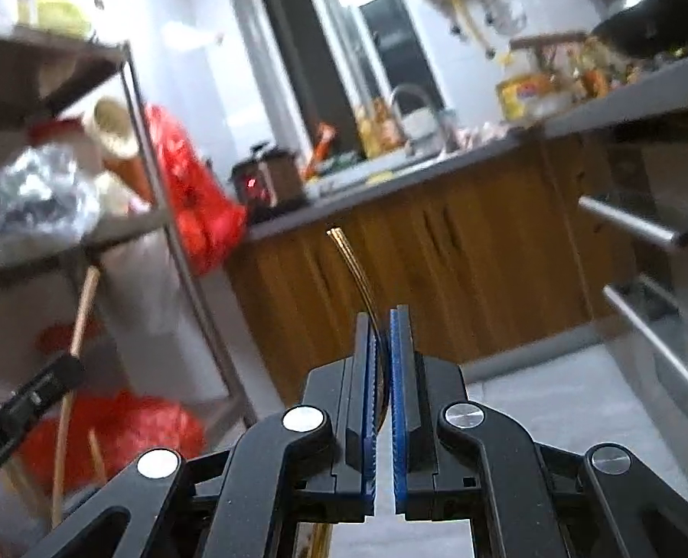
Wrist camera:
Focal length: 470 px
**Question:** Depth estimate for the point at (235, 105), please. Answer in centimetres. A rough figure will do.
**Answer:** About 201 cm from the camera.

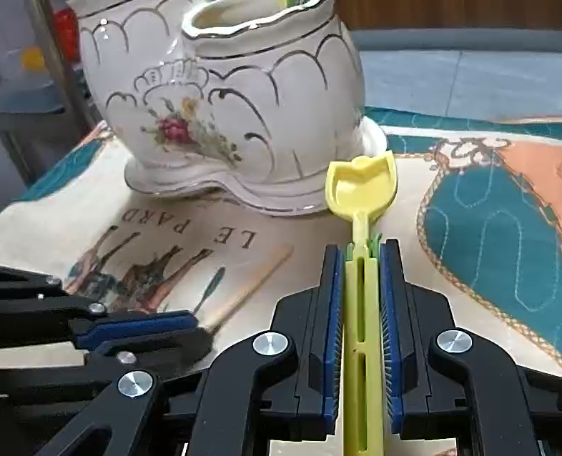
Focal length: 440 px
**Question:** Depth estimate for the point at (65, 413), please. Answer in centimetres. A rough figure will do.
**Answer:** About 12 cm from the camera.

